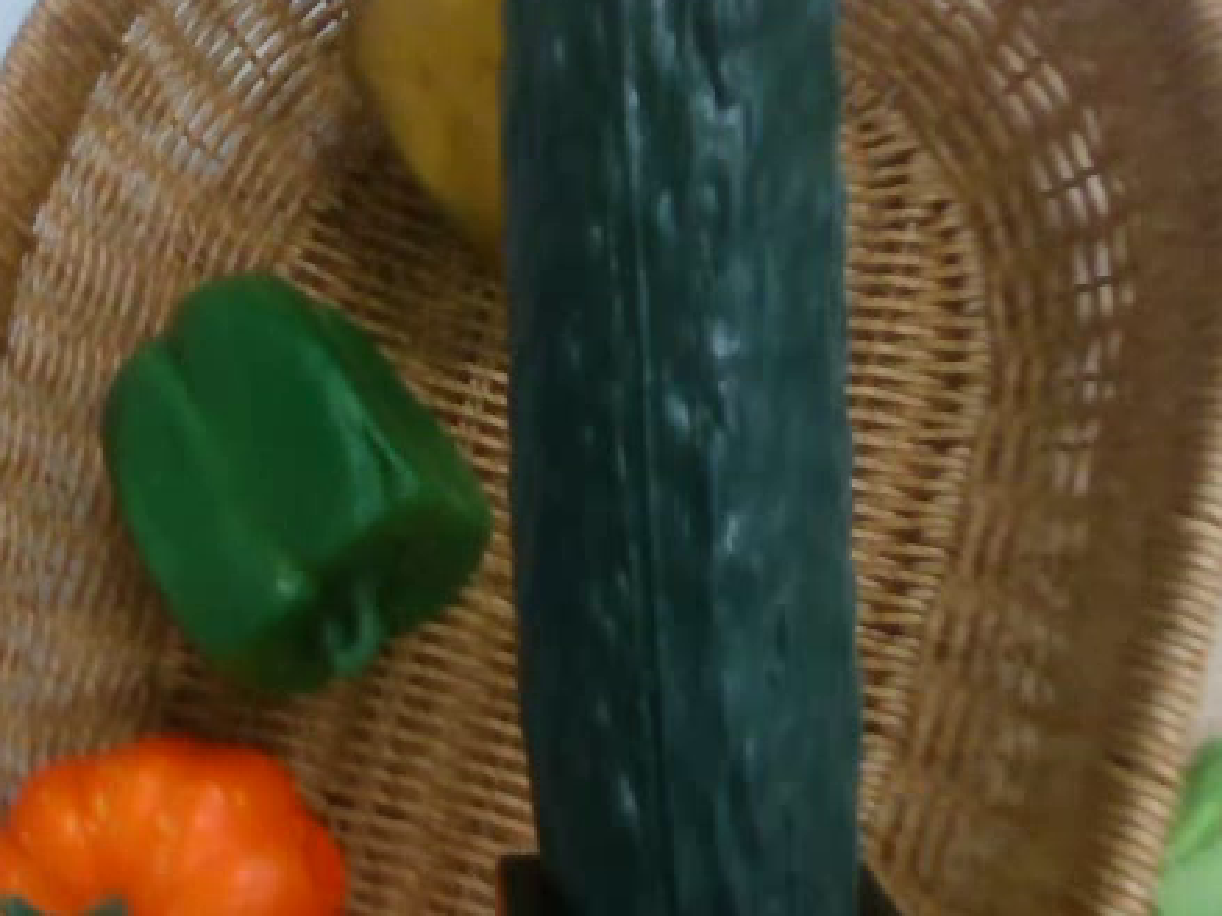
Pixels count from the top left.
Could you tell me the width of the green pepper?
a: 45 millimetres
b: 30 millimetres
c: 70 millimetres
c
